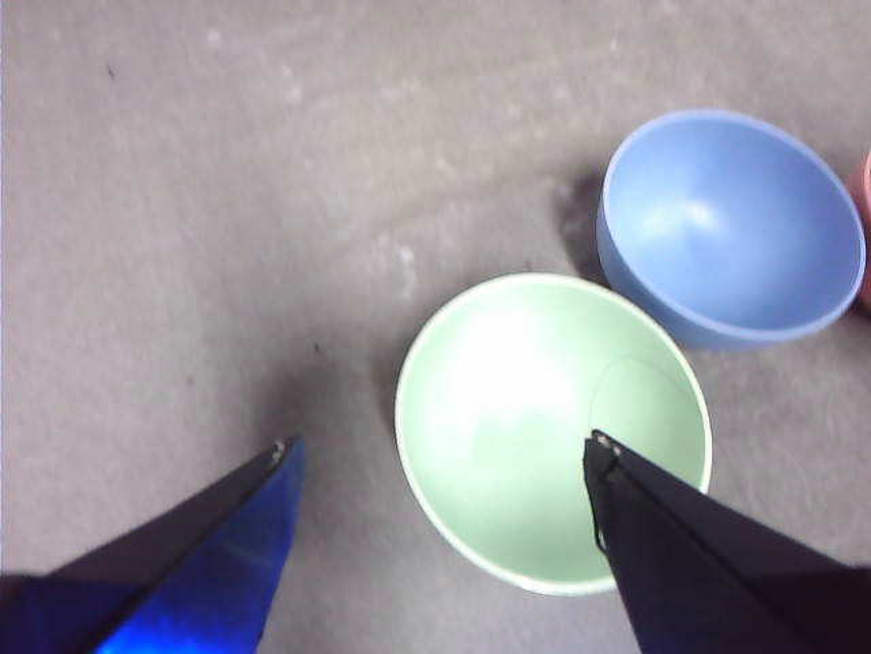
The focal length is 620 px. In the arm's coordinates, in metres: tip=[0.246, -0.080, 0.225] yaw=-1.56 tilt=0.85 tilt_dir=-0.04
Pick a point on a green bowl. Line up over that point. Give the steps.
Green bowl: pixel (527, 361)
Spot straight below the gripper: (421, 575)
Gap right in the picture ≈ 0.060 m
Gap up in the picture ≈ 0.114 m
Picture right, in the arm's axes = (cos(yaw), sin(yaw)) = (cos(-1.56), sin(-1.56)) = (0.011, -1.000)
Picture up, in the arm's axes = (-sin(yaw), cos(yaw)) = (1.000, 0.011)
Move = gap right * picture right + gap up * picture up = 0.060 * (0.011, -1.000) + 0.114 * (1.000, 0.011) = (0.115, -0.059) m
New position = tip + move = (0.246, -0.080) + (0.115, -0.059) = (0.361, -0.139) m
Distance to move = sqrt(0.115^2 + (-0.059)^2) = 0.129 m
Lined up already (within 0.02 m)? 0.129 >= 0.02, so no
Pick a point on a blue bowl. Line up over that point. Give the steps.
Blue bowl: pixel (730, 230)
Spot straight below the gripper: (421, 575)
Gap right in the picture ≈ 0.202 m
Gap up in the picture ≈ 0.212 m
Picture right, in the arm's axes = (cos(yaw), sin(yaw)) = (cos(-1.56), sin(-1.56)) = (0.011, -1.000)
Picture up, in the arm's axes = (-sin(yaw), cos(yaw)) = (1.000, 0.011)
Move = gap right * picture right + gap up * picture up = 0.202 * (0.011, -1.000) + 0.212 * (1.000, 0.011) = (0.214, -0.200) m
New position = tip + move = (0.246, -0.080) + (0.214, -0.200) = (0.460, -0.280) m
Distance to move = sqrt(0.214^2 + (-0.200)^2) = 0.293 m
Lined up already (within 0.02 m)? 0.293 >= 0.02, so no
